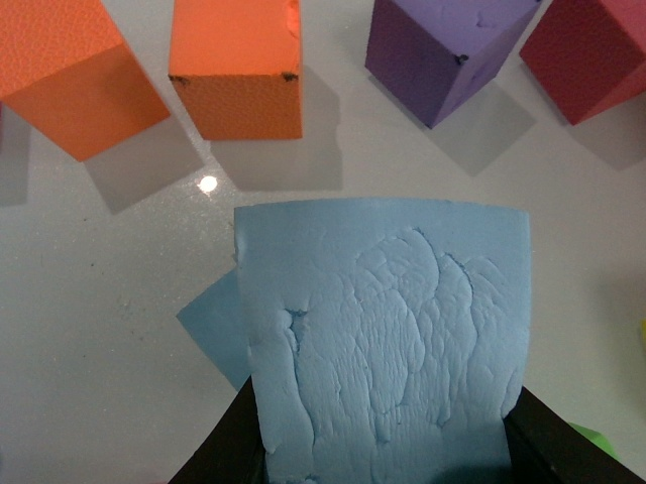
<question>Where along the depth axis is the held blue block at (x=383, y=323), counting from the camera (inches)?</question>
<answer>2.9</answer>
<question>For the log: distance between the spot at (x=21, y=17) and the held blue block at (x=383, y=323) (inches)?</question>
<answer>8.8</answer>
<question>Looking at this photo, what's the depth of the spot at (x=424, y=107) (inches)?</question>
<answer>9.2</answer>
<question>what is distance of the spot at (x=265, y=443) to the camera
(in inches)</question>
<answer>2.6</answer>
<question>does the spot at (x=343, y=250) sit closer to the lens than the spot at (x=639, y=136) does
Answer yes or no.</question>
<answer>yes</answer>
